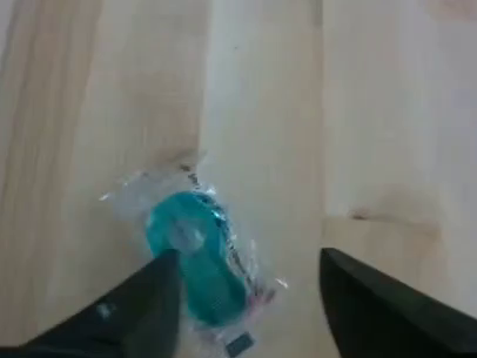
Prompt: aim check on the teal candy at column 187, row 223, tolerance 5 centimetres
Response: yes

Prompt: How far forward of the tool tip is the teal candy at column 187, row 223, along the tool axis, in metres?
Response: roughly 0.012 metres

